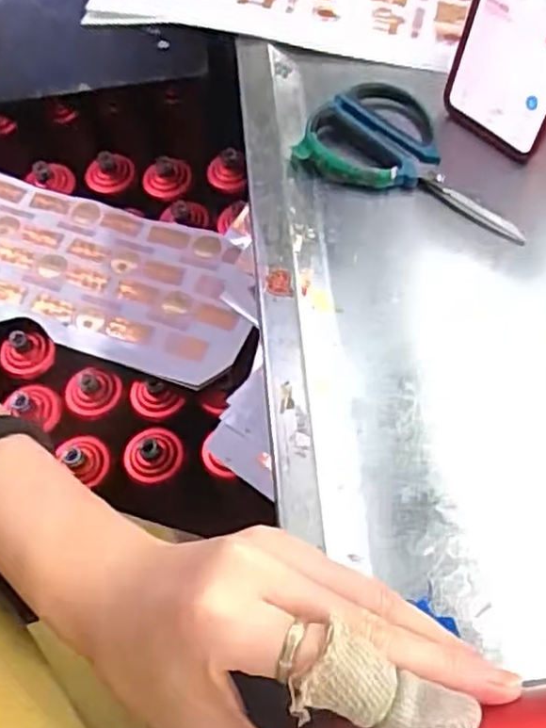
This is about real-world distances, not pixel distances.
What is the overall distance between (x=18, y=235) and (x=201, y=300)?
299 millimetres

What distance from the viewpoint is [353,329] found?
1.354ft

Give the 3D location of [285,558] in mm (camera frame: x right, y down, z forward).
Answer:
(5, 68, 222)

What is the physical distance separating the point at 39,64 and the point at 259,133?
0.90 m

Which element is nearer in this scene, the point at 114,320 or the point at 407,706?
the point at 407,706

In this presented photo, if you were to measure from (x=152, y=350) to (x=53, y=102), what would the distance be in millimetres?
526

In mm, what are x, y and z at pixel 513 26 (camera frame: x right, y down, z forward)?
(152, -204, 445)

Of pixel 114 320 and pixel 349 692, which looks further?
pixel 114 320

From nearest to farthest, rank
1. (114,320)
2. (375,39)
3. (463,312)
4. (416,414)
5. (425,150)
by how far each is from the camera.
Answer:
(416,414)
(463,312)
(425,150)
(375,39)
(114,320)

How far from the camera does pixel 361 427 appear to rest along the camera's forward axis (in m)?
0.38

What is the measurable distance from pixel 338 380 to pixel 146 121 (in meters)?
0.93

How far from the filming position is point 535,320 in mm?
421

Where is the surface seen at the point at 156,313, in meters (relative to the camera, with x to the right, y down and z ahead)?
(-0.151, -0.059, 0.935)

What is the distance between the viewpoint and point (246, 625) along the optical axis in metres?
0.20

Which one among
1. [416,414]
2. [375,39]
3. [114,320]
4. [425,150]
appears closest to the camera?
[416,414]

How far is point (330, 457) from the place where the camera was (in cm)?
36.3

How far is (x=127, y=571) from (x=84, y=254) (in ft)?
2.64

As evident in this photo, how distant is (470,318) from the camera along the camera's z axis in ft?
1.37

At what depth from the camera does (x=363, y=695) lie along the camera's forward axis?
186mm

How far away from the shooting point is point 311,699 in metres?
0.19

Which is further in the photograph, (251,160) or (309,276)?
(251,160)

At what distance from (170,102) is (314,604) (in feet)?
3.54

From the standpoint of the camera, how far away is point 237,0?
56.5cm
